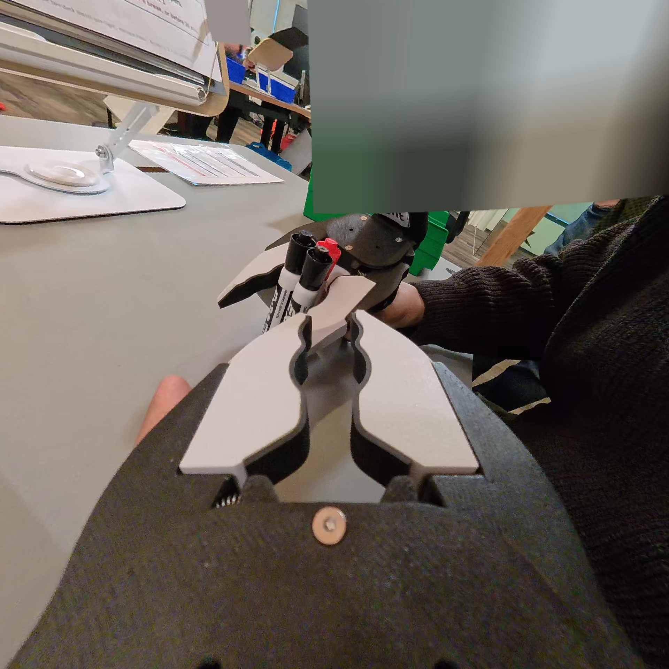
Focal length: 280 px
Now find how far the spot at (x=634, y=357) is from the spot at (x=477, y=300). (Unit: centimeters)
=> roughly 12.8 centimeters
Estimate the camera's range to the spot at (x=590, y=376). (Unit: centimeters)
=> roughly 22.4 centimeters
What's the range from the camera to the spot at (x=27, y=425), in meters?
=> roughly 0.156 meters
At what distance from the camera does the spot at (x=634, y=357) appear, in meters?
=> roughly 0.197 meters
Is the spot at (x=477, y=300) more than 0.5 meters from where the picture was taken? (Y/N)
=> N
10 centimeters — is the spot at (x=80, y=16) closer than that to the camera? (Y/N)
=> N
